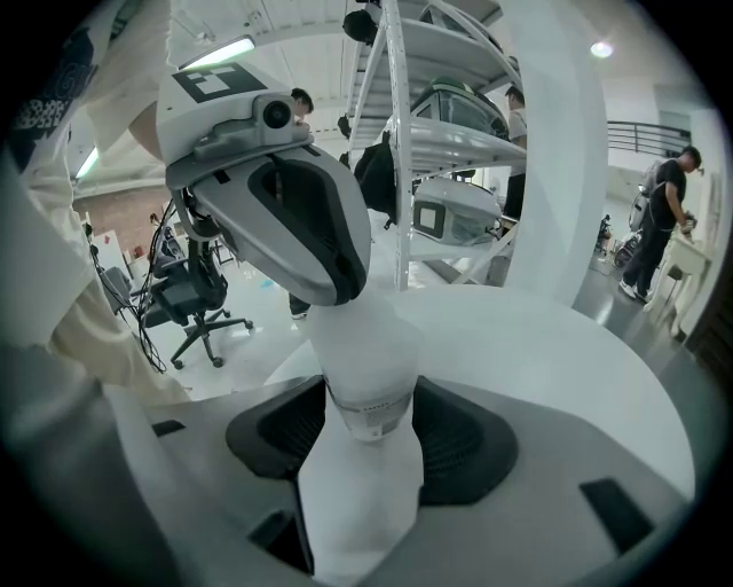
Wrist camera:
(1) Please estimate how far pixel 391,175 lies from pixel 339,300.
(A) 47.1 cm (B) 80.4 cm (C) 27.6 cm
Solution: A
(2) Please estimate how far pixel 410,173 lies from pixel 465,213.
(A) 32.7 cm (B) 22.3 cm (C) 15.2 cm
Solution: A
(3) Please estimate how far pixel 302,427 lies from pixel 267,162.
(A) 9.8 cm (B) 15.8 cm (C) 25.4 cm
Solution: B
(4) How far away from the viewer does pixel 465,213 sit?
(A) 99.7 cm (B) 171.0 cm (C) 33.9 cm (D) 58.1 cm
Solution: D
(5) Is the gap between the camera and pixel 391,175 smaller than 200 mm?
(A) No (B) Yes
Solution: A
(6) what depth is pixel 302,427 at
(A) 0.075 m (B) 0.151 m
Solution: A
